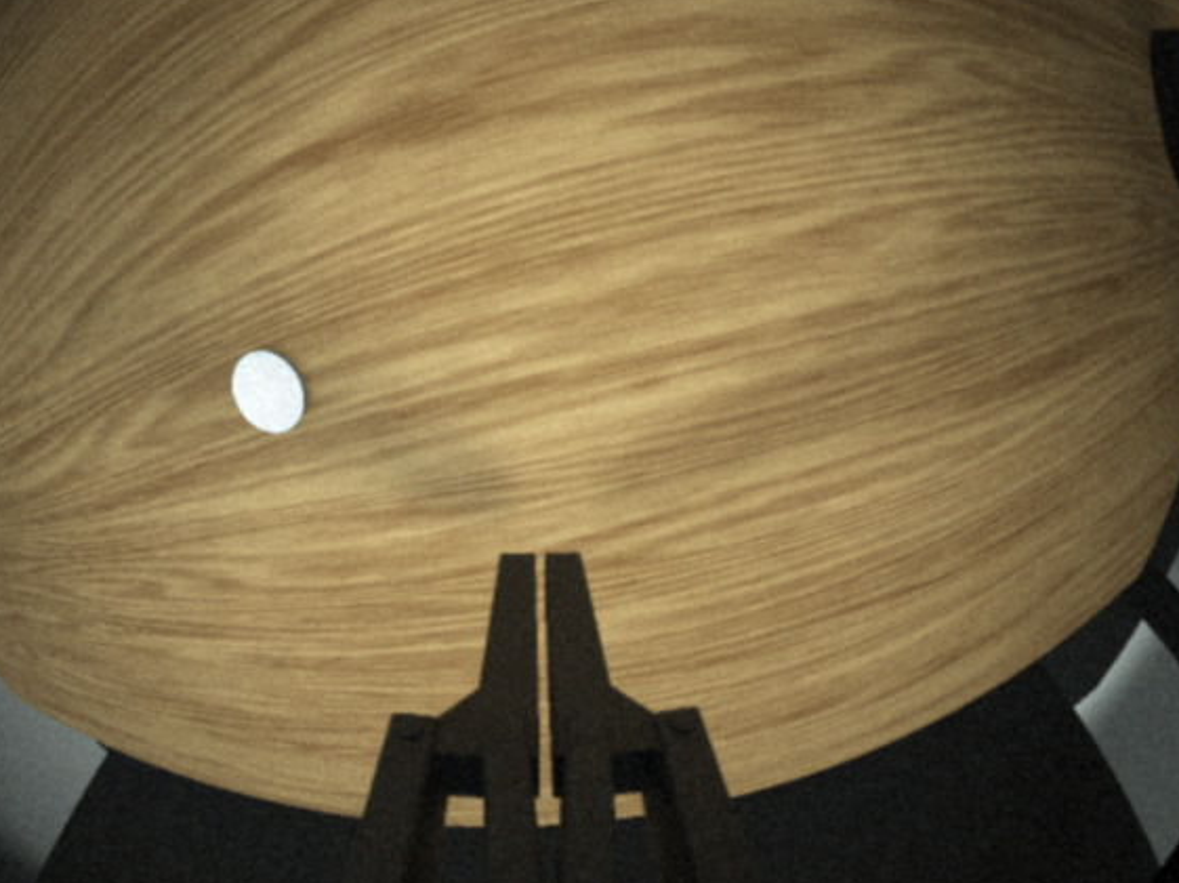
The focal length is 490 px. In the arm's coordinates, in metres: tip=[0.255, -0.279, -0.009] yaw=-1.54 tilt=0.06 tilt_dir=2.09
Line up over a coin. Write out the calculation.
Coin: pixel (270, 389)
Where the gripper would land: (542, 519)
Gap right in the image ≈ -0.076 m
Gap up in the image ≈ 0.040 m
Image right, in the arm's axes = (cos(yaw), sin(yaw)) = (cos(-1.54), sin(-1.54)) = (0.031, -1.000)
Image up, in the arm's axes = (-sin(yaw), cos(yaw)) = (1.000, 0.031)
Move = gap right × image right + gap up × image up = -0.076 × (0.031, -1.000) + 0.040 × (1.000, 0.031) = (0.038, 0.077) m
Goal = tip + move = (0.255, -0.279) + (0.038, 0.077) = (0.293, -0.202) m
Length of the move = √(0.038² + 0.077²) = 0.086 m
Already lined up (within 0.02 m)? 0.086 ≥ 0.02, so no
